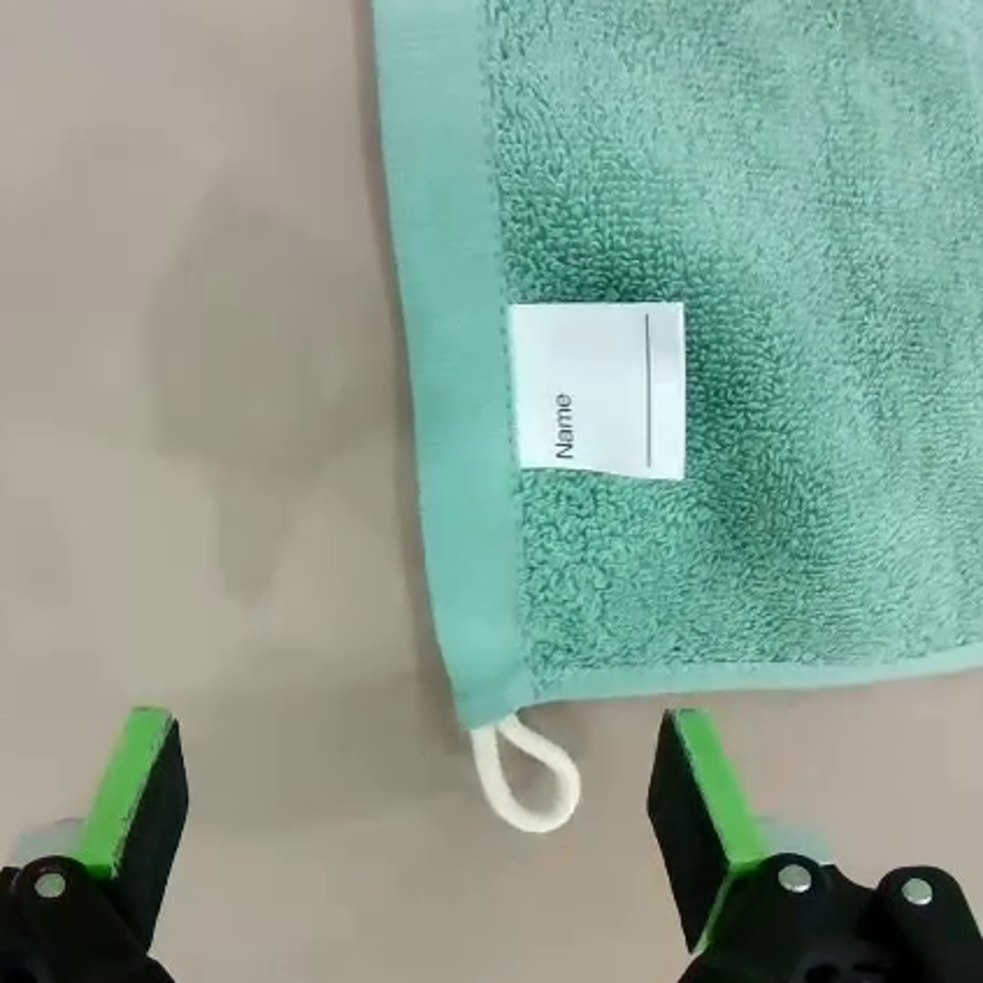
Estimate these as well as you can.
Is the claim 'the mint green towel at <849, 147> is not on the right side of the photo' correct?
No.

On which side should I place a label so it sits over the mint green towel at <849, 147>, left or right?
Right.

